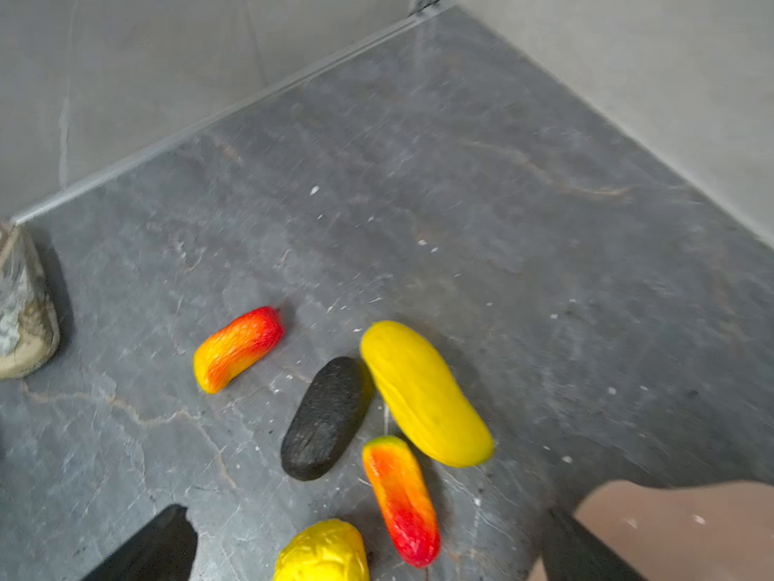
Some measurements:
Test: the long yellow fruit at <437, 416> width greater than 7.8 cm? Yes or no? no
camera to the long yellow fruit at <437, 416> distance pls 25.1 cm
